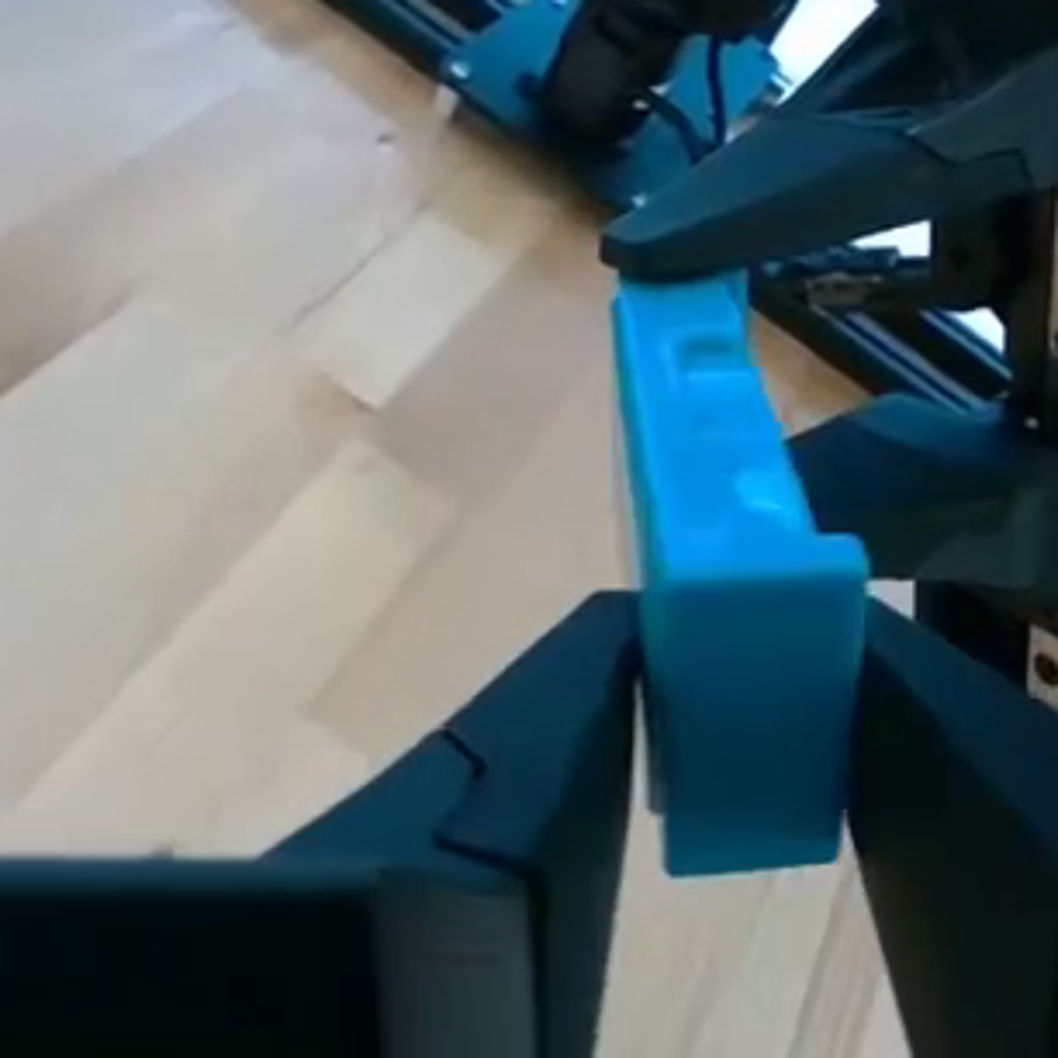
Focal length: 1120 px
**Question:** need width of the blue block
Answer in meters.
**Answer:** Around 0.018 meters across.

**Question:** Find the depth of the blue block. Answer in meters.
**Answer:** That's 0.086 meters.

